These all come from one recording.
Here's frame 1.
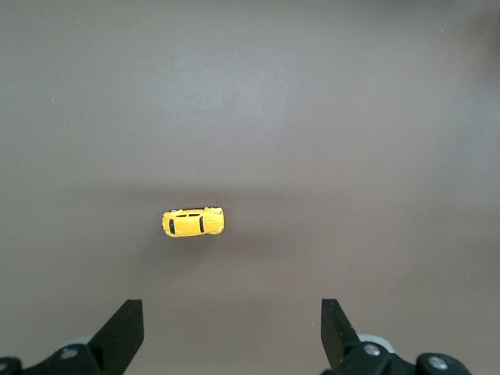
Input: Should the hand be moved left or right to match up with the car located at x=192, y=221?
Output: Left.
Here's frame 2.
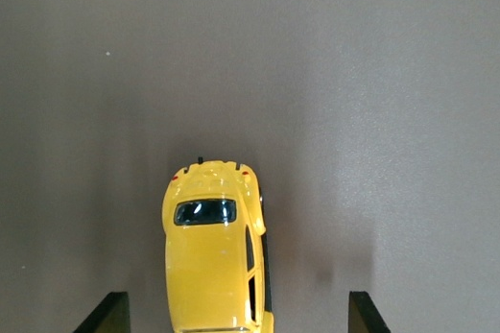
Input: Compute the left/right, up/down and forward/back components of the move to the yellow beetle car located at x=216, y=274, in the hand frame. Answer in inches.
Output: 0.3 inches to the left / 0.7 inches up / 0.5 inches back.
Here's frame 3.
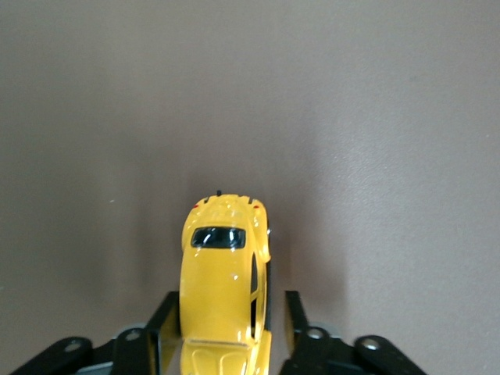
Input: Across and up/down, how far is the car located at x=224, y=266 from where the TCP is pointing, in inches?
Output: 0.1 inches to the left / 1.3 inches up.
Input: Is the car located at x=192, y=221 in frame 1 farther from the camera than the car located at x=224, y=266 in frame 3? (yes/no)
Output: Yes.
